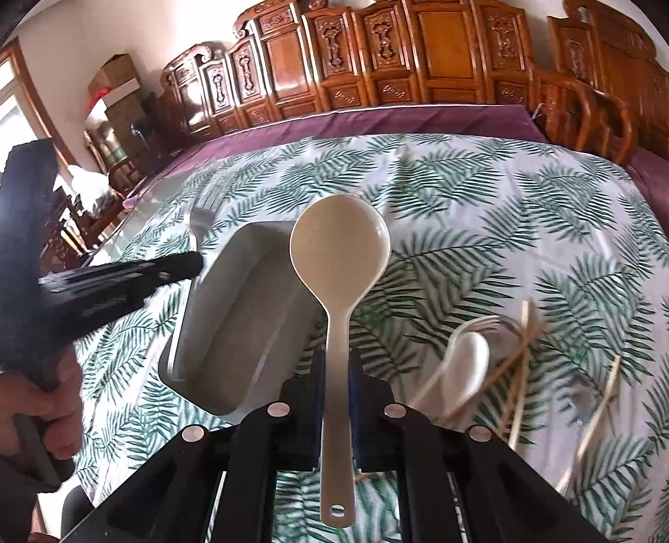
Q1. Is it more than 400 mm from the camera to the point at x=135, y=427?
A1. no

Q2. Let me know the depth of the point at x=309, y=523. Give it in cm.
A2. about 14.6 cm

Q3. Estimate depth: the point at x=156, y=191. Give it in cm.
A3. about 75.5 cm

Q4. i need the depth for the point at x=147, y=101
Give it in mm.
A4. about 1370 mm

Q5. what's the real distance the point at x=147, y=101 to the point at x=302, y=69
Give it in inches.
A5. about 51.2 in

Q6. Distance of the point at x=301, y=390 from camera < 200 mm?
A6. yes

